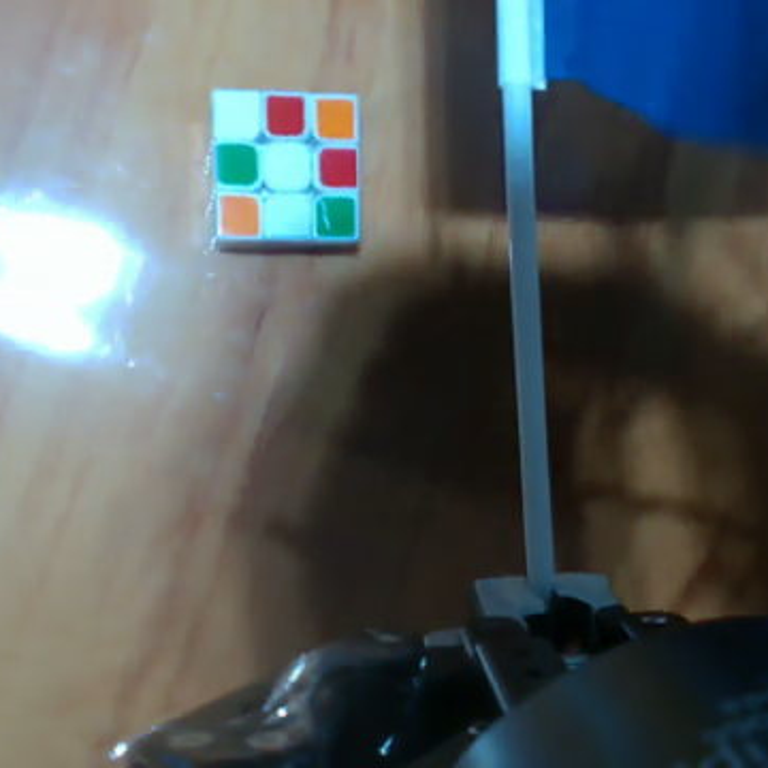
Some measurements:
Q: Would you mind estimating how wide the small multicoloured cube is, in inches?
A: Roughly 2.1 inches.
